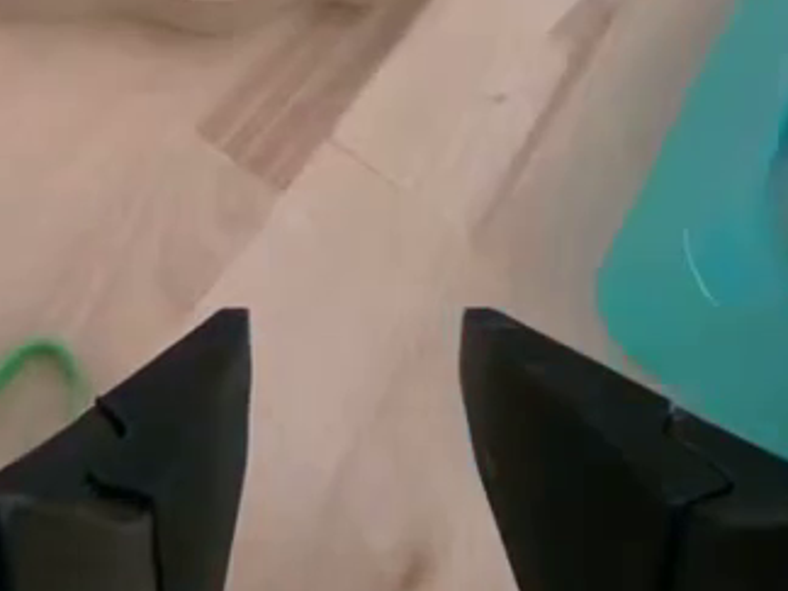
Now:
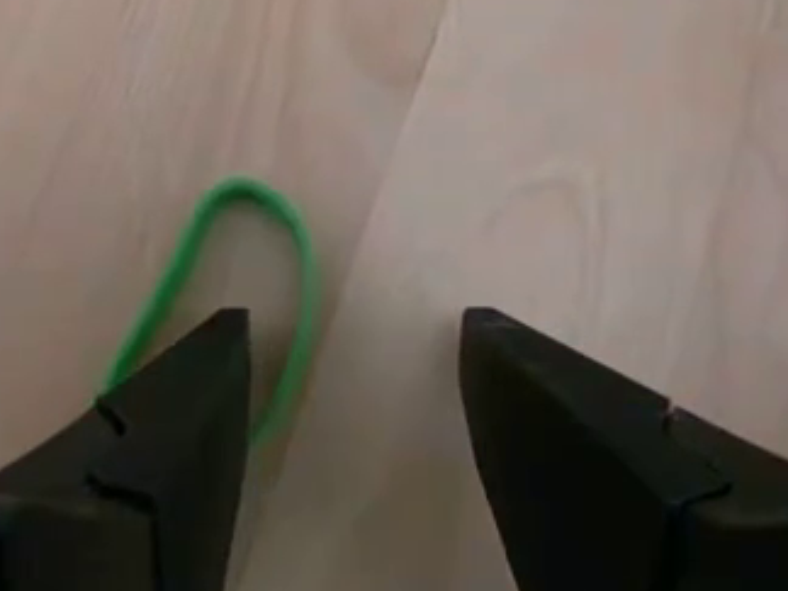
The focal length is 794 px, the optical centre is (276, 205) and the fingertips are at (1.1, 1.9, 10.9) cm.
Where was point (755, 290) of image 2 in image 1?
[358, 510]
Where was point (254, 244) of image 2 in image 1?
[38, 391]
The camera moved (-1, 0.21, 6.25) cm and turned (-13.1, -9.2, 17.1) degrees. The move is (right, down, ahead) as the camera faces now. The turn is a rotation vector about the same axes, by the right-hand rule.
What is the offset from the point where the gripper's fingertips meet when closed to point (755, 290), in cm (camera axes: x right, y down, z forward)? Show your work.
In image 1: (358, 510)
Lens distortion: small
Without the rotation = (358, 510) rotated by (13.1, 9.2, -17.1) degrees = (540, 270)
Parallax in x = 540 - 755 = -215 px
Pixels from centre = 540 - 276 = 264 px
Depth = (focal length * move right - pixels from centre * move ahead) / parallax = (794 * (-1) - 264 * 6.25) / (-215) = (-794 - 1650) / (-215) = -2444 / (-215) = 11.4 cm
Right of the camera = (x - centre x) * depth / focal length = (755 - 276) * 11.4 / 794 = 6.9 cm
Down from the camera = (y - centre y) * depth / focal length = (290 - 205) * 11.4 / 794 = 1.2 cm
From the fingertips = (right, down, depth) - fingertips = (6.9, 1.2, 11.4) - (1.1, 1.9, 10.9) = (5.8, -0.7, 0.5) cm
Would the fingertips close on that exact spot? no
